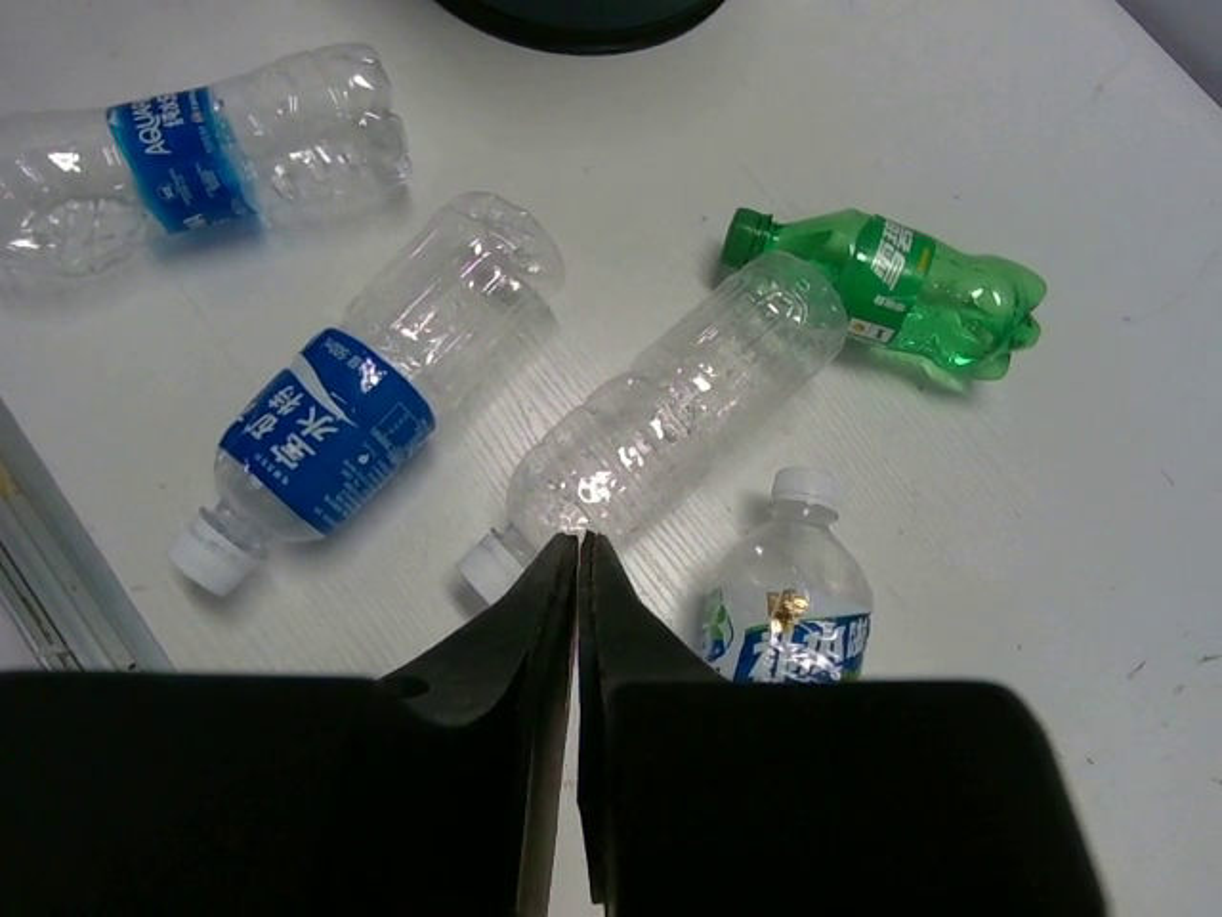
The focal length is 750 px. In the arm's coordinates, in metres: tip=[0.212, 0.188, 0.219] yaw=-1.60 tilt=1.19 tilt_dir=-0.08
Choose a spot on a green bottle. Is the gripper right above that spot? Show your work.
Green bottle: at (940, 304)
Spot straight below the gripper: (539, 636)
Gap right in the image ≈ 0.186 m
Gap up in the image ≈ 0.158 m
Image right, in the arm's axes = (cos(yaw), sin(yaw)) = (cos(-1.60), sin(-1.60)) = (-0.029, -1.000)
Image up, in the arm's axes = (-sin(yaw), cos(yaw)) = (1.000, -0.029)
Move = gap right × image right + gap up × image up = 0.186 × (-0.029, -1.000) + 0.158 × (1.000, -0.029) = (0.153, -0.191) m
New position = tip + move = (0.212, 0.188) + (0.153, -0.191) = (0.365, -0.003) m
Length of the move = √(0.153² + (-0.191)²) = 0.245 m
Lined up (within 0.02 m)? 0.245 ≥ 0.02, so no
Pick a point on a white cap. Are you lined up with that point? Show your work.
White cap: at (205, 554)
Spot straight below the gripper: (539, 636)
Gap right in the image ≈ -0.135 m
Gap up in the image ≈ 0.025 m
Image right, in the arm's axes = (cos(yaw), sin(yaw)) = (cos(-1.60), sin(-1.60)) = (-0.029, -1.000)
Image up, in the arm's axes = (-sin(yaw), cos(yaw)) = (1.000, -0.029)
Move = gap right × image right + gap up × image up = -0.135 × (-0.029, -1.000) + 0.025 × (1.000, -0.029) = (0.029, 0.134) m
New position = tip + move = (0.212, 0.188) + (0.029, 0.134) = (0.241, 0.322) m
Length of the move = √(0.029² + 0.134²) = 0.137 m
Lined up (within 0.02 m)? 0.137 ≥ 0.02, so no
